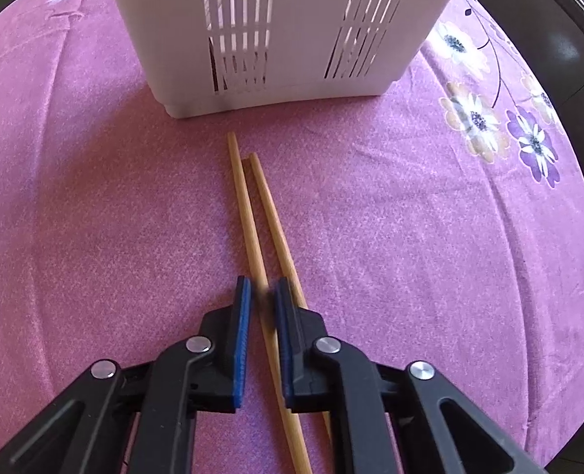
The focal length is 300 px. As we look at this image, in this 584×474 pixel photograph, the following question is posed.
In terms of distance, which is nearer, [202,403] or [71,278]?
[202,403]

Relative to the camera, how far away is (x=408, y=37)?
111 mm

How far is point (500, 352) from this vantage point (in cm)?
13.9

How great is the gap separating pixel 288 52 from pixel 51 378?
19.1cm

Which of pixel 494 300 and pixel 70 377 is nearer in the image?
pixel 70 377

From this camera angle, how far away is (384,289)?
0.137 m

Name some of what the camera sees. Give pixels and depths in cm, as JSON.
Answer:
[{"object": "white holder", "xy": [288, 4], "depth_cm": 8.4}]

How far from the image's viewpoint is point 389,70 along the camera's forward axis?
0.446ft

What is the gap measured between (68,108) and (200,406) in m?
0.177

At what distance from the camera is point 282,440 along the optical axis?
0.116 metres

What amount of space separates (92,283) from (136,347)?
3.7 centimetres

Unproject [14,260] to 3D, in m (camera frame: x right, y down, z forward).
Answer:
(-0.147, 0.017, 0.112)

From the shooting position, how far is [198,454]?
0.357ft

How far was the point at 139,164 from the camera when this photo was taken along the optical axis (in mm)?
133

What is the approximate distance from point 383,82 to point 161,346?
0.571ft

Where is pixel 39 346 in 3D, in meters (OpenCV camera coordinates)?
(-0.124, 0.059, 0.106)

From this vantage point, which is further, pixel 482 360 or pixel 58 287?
pixel 482 360

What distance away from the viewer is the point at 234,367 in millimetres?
73
